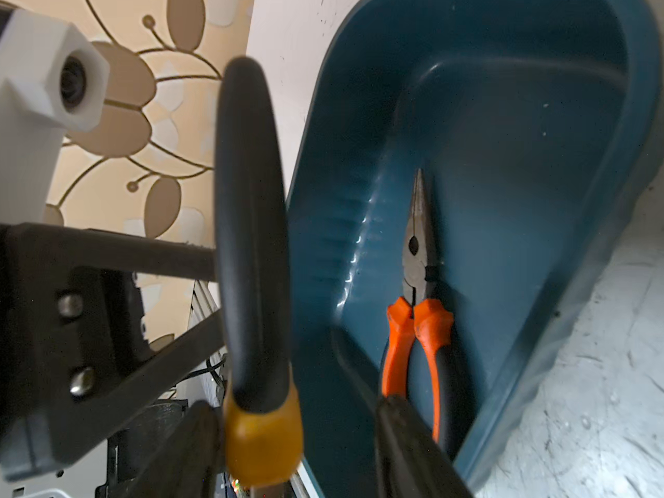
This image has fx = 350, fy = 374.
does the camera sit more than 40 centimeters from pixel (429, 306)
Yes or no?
No.
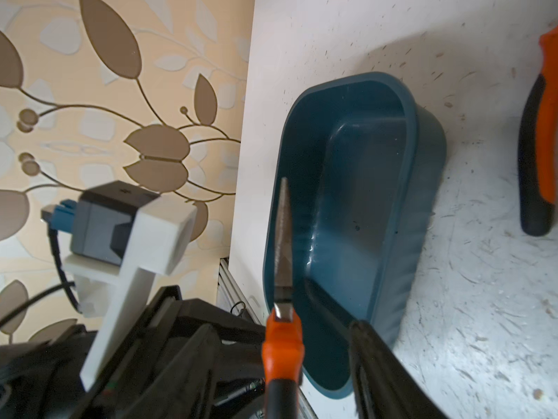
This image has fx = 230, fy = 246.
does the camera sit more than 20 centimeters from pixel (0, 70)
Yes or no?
Yes.
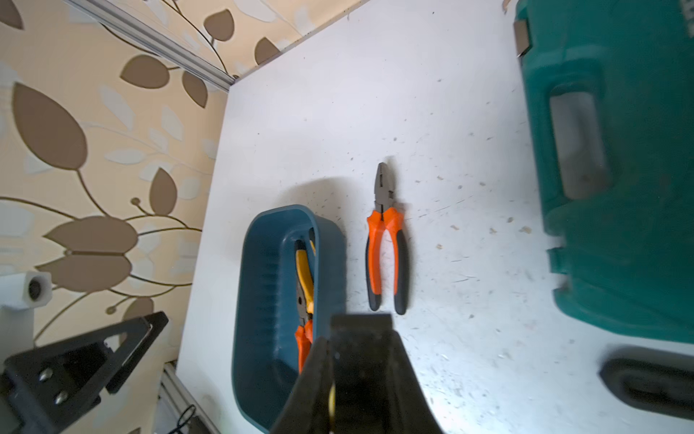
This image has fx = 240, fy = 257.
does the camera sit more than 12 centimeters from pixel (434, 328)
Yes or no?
Yes.
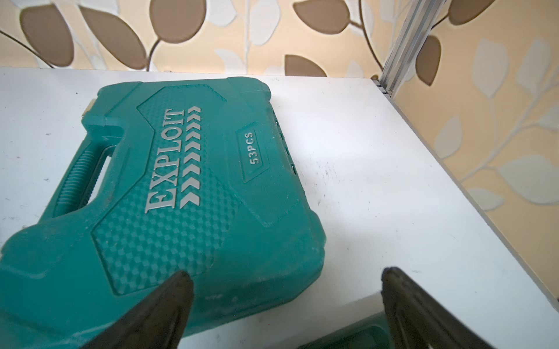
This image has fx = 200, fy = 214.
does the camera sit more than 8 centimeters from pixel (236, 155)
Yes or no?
Yes.
